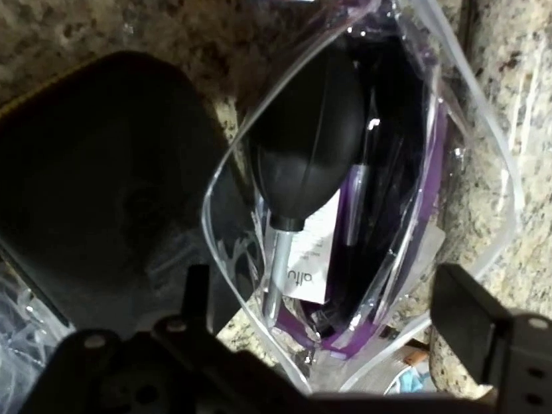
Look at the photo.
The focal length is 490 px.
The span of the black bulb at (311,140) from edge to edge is 0.069 m.
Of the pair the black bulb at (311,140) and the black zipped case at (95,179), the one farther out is the black bulb.
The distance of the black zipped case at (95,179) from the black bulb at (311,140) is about 0.096 m.
